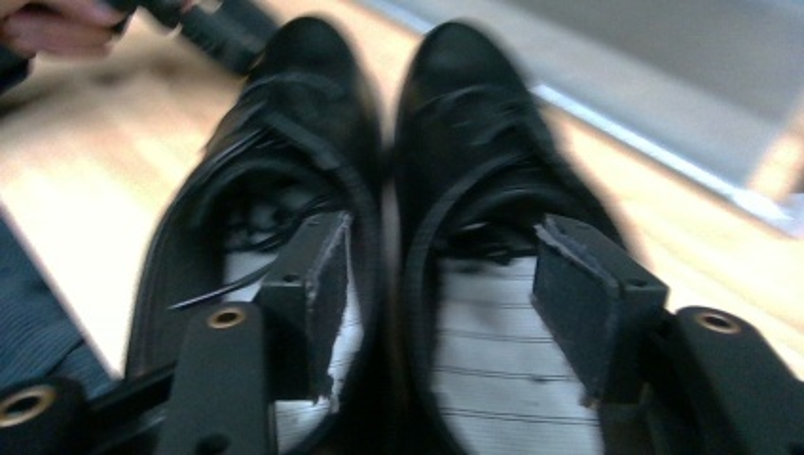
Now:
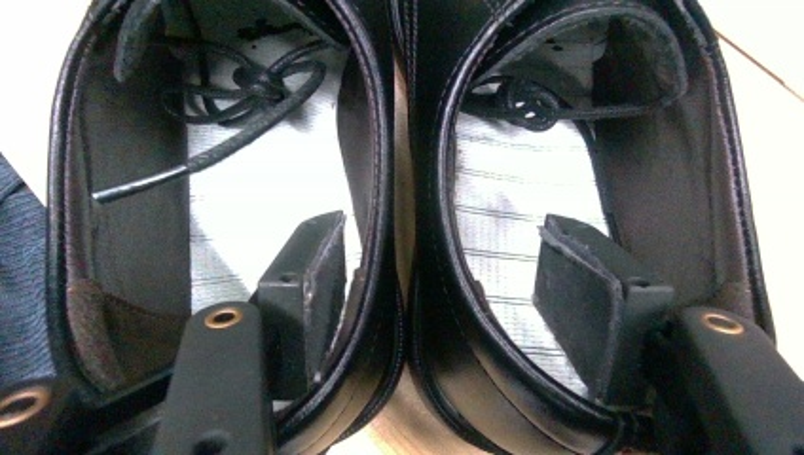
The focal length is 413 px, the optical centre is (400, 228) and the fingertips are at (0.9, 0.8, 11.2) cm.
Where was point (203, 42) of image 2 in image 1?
[248, 194]
